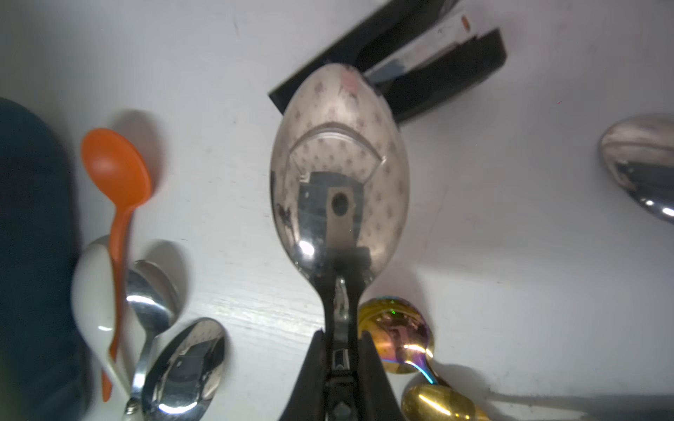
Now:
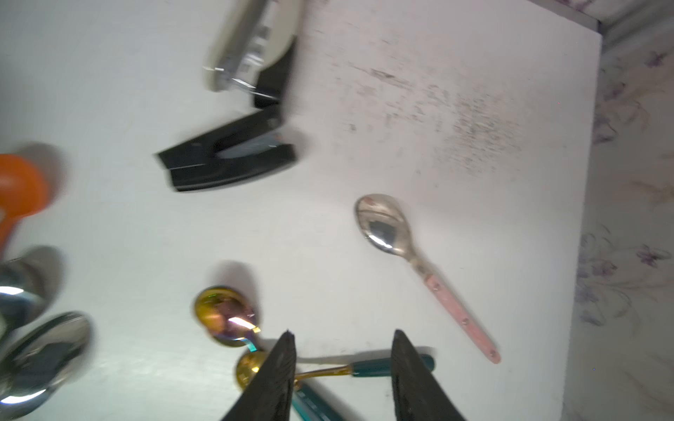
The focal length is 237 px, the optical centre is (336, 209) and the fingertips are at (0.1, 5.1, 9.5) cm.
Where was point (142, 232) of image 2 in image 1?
[265, 214]
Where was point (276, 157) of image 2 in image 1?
[471, 62]
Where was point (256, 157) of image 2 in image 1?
[434, 68]
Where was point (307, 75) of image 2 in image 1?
out of view
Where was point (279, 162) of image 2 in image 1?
[477, 70]
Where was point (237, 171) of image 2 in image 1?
[406, 101]
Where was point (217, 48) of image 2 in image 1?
out of view
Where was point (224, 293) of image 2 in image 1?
[390, 307]
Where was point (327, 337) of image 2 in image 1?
[544, 370]
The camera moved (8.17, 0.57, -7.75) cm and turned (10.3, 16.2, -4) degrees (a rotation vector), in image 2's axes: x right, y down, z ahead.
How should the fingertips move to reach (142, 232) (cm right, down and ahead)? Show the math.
In image 1: (265, 214)
Lens distortion: small
With the camera's turn undone = (265, 214) rotated by (-10.3, -16.2, 4) degrees = (178, 253)
Disparity in x = 178 − 142 = 36 px
Pixels from centre = 178 − 336 = -158 px
Depth = (focal length × move right − pixels from centre × move ahead) / disparity = (237 × 8.17 − (-158) × (-7.75)) / 36 = (1936.29 − 1224.5) / 36 = 711.79 / 36 = 19.8 cm
Right of the camera ≈ -16.3 cm
Down from the camera ≈ 1.8 cm
From the fingertips = (right, down, depth) − fingertips = (-16.3, 1.8, 19.8) − (0.1, 5.1, 9.5) = (-16.4, -3.3, 10.3) cm
Is that point where the fingertips would close? no
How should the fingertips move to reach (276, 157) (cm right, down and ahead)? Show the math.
In image 1: (471, 62)
Lens distortion: small
With the camera's turn undone = (471, 62) rotated by (-10.3, -16.2, 4) degrees = (392, 133)
Disparity in x = 392 − 276 = 116 px
Pixels from centre = 392 − 336 = 56 px
Depth = (focal length × move right − pixels from centre × move ahead) / disparity = (237 × 8.17 − 56 × (-7.75)) / 116 = (1936.29 − (-434)) / 116 = 2370.29 / 116 = 20.4 cm
Right of the camera ≈ -5.2 cm
Down from the camera ≈ -4.2 cm
From the fingertips = (right, down, depth) − fingertips = (-5.2, -4.2, 20.4) − (0.1, 5.1, 9.5) = (-5.3, -9.3, 10.9) cm
Is that point where the fingertips would close? no
